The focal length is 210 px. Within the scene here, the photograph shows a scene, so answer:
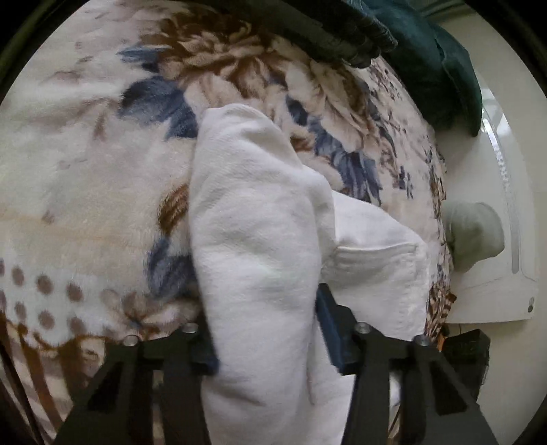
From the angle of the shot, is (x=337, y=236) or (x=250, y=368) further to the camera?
(x=337, y=236)

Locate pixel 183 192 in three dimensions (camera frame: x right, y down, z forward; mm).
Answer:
(-49, -21, 104)

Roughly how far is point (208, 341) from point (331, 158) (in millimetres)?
171

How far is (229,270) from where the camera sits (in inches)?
3.55

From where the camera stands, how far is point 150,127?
95 millimetres

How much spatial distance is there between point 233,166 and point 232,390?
0.107m

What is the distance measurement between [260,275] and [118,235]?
0.242ft

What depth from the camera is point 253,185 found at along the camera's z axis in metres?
0.099

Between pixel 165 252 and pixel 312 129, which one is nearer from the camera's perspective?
pixel 165 252

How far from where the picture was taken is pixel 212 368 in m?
0.069

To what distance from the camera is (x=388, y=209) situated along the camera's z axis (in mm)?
233

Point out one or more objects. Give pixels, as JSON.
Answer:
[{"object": "floral blanket", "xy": [85, 171]}, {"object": "teal cushion", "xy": [437, 68]}]

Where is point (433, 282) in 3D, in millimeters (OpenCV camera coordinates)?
(346, 110, 354)

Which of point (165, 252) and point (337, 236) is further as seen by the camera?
point (337, 236)

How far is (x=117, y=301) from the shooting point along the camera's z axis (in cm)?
7.9

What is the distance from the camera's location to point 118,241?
0.271 feet

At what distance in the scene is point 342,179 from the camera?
0.182 meters

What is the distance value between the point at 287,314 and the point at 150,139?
0.391 ft
